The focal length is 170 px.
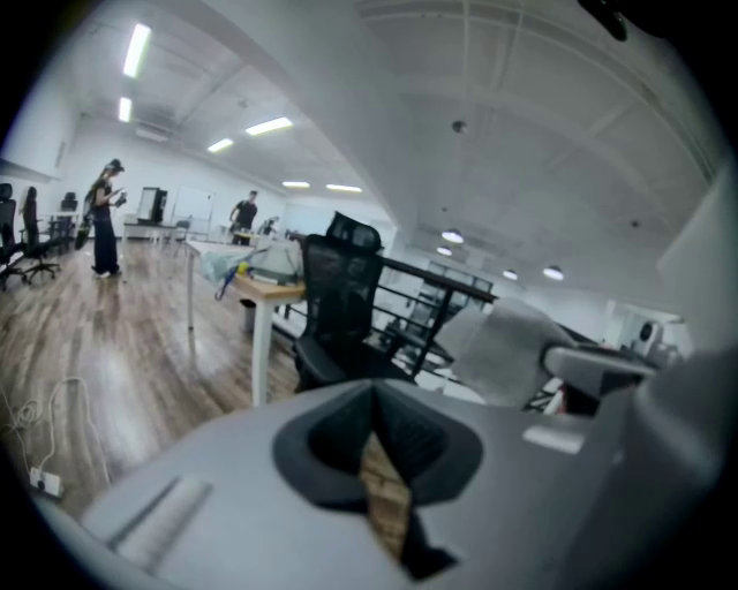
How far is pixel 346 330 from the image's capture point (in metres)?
0.946

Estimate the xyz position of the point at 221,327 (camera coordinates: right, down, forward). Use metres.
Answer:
(-1.406, 0.306, 1.333)

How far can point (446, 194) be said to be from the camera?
3.647 metres

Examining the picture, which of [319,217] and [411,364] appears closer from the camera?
[411,364]

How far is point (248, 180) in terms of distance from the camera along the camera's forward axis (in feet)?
12.872

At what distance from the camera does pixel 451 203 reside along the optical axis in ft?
12.903

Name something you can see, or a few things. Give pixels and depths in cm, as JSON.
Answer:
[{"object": "cloth", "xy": [507, 343], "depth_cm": 12.1}, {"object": "chair", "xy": [343, 311], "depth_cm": 90.3}]

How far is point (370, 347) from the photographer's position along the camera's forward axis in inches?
41.91

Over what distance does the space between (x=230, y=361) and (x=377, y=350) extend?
1.090m

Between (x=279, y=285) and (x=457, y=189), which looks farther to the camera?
(x=457, y=189)

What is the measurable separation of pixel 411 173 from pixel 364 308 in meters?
3.268

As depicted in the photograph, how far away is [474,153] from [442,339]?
3681 millimetres

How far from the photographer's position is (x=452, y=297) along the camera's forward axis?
1.214 metres

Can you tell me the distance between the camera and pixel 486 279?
19.996ft

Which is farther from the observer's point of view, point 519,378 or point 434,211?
point 434,211

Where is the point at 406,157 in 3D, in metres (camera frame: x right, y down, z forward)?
(0.616, -2.371, 2.460)

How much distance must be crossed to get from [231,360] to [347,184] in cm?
512.2

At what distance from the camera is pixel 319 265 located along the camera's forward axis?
2.513 feet
